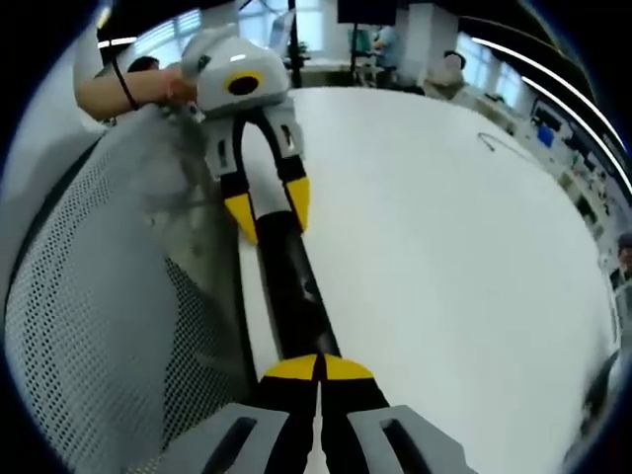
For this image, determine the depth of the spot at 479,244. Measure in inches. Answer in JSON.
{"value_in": 7.6}
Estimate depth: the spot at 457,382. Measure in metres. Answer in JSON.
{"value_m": 0.118}
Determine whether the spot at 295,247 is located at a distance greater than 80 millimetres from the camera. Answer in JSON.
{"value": true}
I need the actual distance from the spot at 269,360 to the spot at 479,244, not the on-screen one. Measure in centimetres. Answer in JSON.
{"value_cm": 25.0}
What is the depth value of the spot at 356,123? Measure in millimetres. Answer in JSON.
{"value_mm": 358}
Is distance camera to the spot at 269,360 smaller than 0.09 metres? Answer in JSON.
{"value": false}
